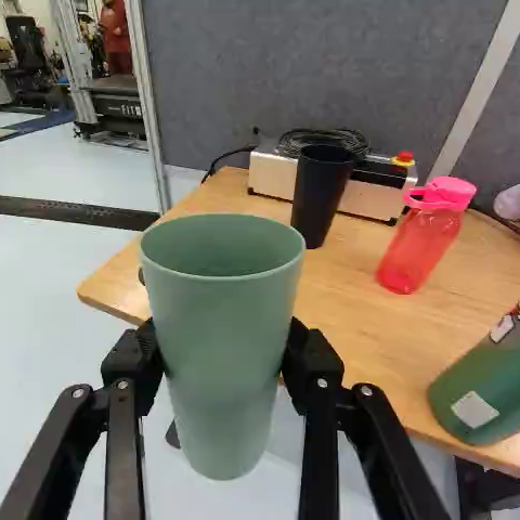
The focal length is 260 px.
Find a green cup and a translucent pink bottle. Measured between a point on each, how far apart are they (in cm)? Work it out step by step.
Green cup: pixel (221, 347), depth ~ 11.2 cm
Translucent pink bottle: pixel (418, 243), depth ~ 35.4 cm
Gap across the image ~ 27.9 cm
Depth gap = 35.4 - 11.2 = 24.2 cm
Straight-line distance = sqrt(gap across the image**2 + depth gap**2) = sqrt(27.9**2 + 24.2**2) = 36.9 cm
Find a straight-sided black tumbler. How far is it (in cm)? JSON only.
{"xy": [320, 195], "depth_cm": 42.2}
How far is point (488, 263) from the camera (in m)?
0.46
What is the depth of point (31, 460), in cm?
8.9
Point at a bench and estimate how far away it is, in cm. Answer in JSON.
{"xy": [355, 325], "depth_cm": 36.5}
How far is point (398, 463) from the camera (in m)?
0.09
